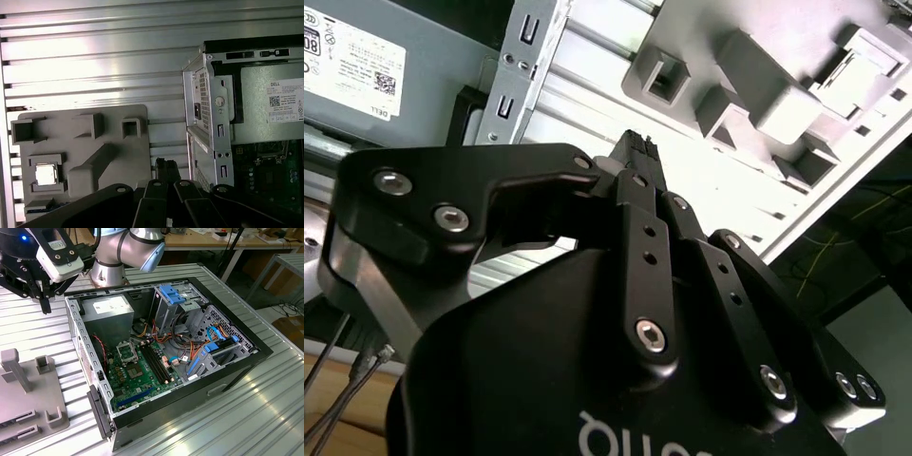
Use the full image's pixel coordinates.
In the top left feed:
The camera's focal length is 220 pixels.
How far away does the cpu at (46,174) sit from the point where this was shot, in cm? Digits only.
35.5
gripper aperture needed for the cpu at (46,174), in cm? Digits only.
3.4
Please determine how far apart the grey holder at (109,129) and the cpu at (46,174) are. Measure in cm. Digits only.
12.5
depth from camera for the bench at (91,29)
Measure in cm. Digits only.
37.1
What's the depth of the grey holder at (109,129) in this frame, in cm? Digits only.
36.8
